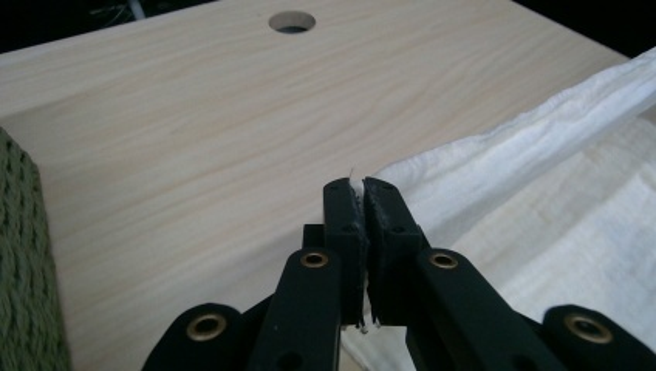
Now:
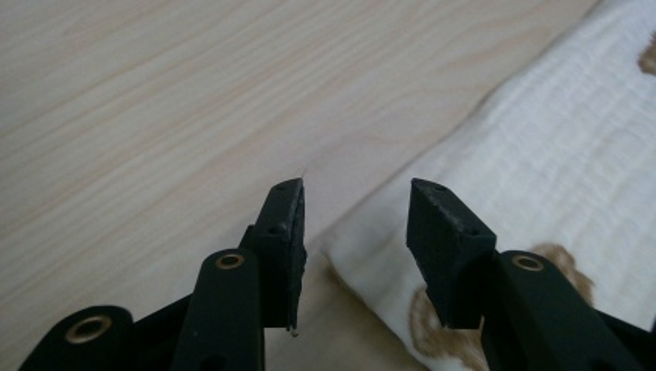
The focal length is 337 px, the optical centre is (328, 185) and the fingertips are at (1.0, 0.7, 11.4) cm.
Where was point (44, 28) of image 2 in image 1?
[157, 126]
